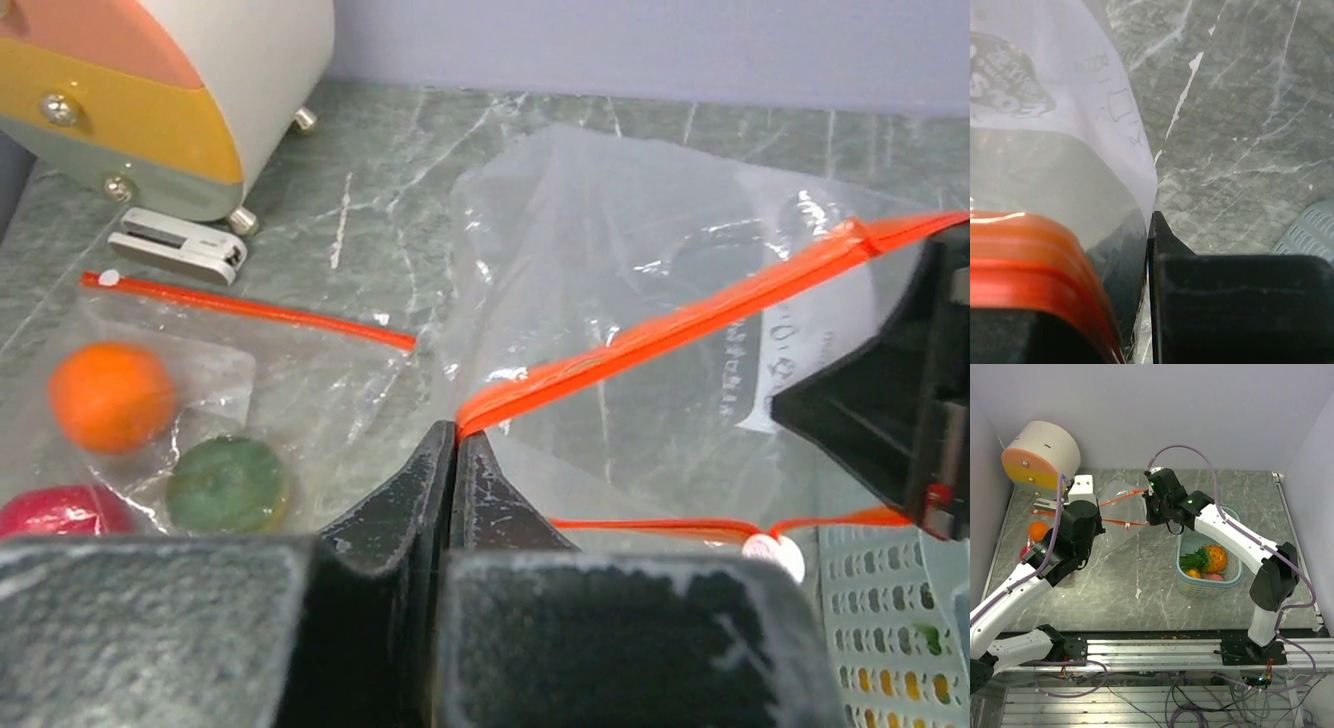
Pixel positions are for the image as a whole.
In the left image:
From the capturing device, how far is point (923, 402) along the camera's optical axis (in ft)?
0.613

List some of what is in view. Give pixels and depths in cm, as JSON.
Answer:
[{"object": "orange ball", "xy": [111, 395], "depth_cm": 38.6}]

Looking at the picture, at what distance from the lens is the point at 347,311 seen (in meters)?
0.494

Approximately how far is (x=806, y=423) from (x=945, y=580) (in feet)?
0.435

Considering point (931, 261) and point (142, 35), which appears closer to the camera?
point (931, 261)

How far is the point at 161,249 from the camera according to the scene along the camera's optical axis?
478 mm

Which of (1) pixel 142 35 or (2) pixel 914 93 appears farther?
(2) pixel 914 93

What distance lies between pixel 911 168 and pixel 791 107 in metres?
0.134

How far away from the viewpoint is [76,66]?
1.178ft

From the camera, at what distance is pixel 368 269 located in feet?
1.679

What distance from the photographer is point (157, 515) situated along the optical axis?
0.419 metres

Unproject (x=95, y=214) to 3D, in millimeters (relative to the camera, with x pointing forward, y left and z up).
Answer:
(518, 342, 135)

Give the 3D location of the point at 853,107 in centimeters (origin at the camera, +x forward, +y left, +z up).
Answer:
(62.4, -39.3, 27.8)

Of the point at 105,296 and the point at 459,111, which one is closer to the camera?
the point at 105,296

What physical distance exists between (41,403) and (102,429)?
4.19 inches

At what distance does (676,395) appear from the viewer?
48.1 cm

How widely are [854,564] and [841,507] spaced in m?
0.063

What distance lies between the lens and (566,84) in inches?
23.78
